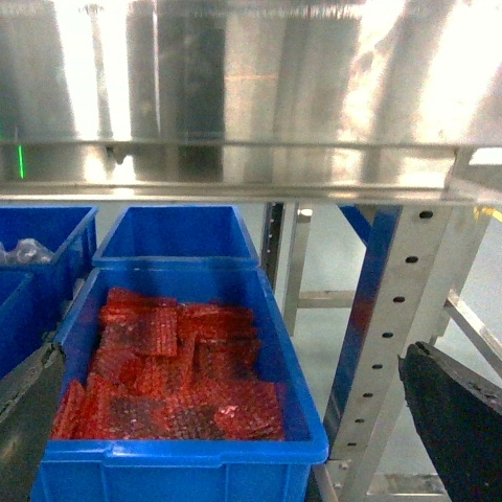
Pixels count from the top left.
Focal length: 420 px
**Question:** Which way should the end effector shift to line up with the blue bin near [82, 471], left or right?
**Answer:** left

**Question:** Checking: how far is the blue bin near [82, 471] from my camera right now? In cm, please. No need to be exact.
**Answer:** 46

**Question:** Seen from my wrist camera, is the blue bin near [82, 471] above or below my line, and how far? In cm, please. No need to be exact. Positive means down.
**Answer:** 36

